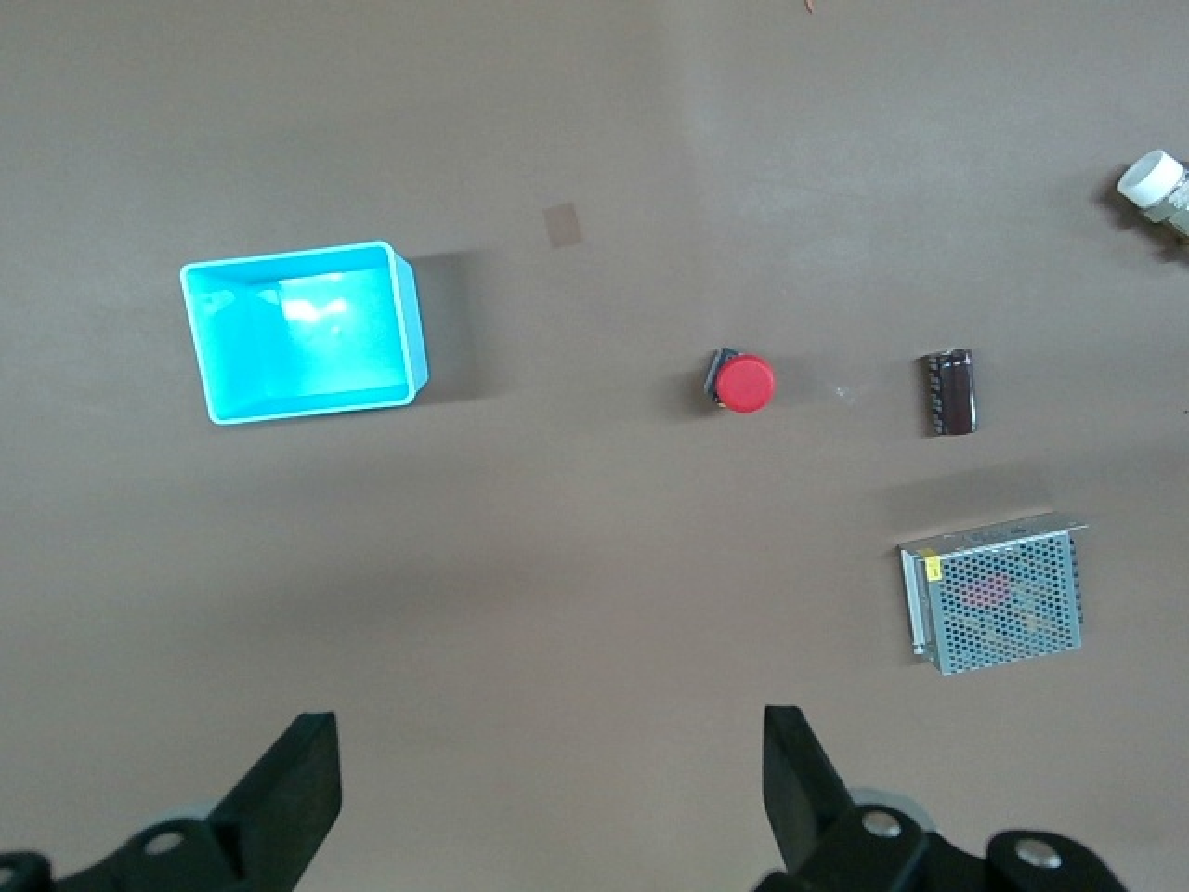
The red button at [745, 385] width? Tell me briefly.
Edge to edge, the red button at [745, 385] spans 0.038 metres.
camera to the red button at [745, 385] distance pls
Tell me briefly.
In camera coordinates, the red button at [745, 385] has a depth of 0.480 metres.
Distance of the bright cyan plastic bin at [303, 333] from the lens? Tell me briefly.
Measured from the camera, the bright cyan plastic bin at [303, 333] is 0.551 metres away.
